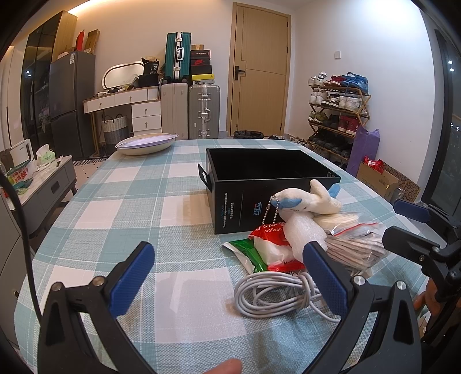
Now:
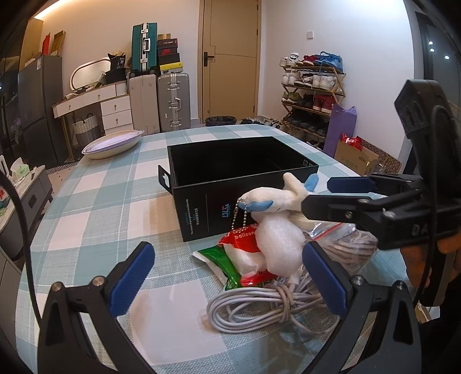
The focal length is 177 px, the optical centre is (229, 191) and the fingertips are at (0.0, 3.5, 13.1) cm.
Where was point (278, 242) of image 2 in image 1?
[304, 232]
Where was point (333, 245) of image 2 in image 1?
[350, 242]
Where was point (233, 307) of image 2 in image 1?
[259, 290]
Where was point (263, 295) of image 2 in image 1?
[287, 280]
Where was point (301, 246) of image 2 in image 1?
[323, 240]
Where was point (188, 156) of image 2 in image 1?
[225, 158]
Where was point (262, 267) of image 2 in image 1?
[287, 258]
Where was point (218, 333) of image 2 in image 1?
[239, 317]
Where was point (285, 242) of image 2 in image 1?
[311, 234]
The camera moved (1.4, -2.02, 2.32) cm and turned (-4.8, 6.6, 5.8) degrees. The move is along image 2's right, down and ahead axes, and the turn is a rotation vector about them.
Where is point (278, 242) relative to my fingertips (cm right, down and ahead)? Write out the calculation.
Same point in image 1: (304, 232)
Lens distortion: small
With the camera's turn undone = (304, 232) rotated by (4.8, -6.6, -5.8) degrees = (283, 209)
Shift in y = 209 - 242 = -33 px
Pixels from centre = 209 - 191 = 18 px
Depth = (focal length * move down - pixels from centre * move ahead) / shift = (177 * (-2.02) - 18 * 2.32) / (-33) = (-357.54 - 41.76) / (-33) = -399.3 / (-33) = 12.1 cm
Right of the camera ≈ 3.5 cm
Down from the camera ≈ 3.7 cm
From the fingertips = (right, down, depth) - fingertips = (3.5, 3.7, 12.1) - (0.0, 3.5, 13.1) = (3.5, 0.2, -1.0) cm
Would the fingertips close on that exact spot? maybe
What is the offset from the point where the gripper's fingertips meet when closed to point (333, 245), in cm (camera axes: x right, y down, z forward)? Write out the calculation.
Same point in image 1: (350, 242)
Lens distortion: large, but it mostly cancels out here
With the camera's turn undone = (350, 242) rotated by (4.8, -6.6, -5.8) degrees = (324, 213)
Shift in y = 213 - 245 = -32 px
Pixels from centre = 213 - 191 = 22 px
Depth = (focal length * move down - pixels from centre * move ahead) / shift = (177 * (-2.02) - 22 * 2.32) / (-32) = (-357.54 - 51.04) / (-32) = -408.58 / (-32) = 12.8 cm
Right of the camera ≈ 8.9 cm
Down from the camera ≈ 4.7 cm
From the fingertips = (right, down, depth) - fingertips = (8.9, 4.7, 12.8) - (0.0, 3.5, 13.1) = (8.9, 1.2, -0.3) cm
Would the fingertips close on that exact spot? no
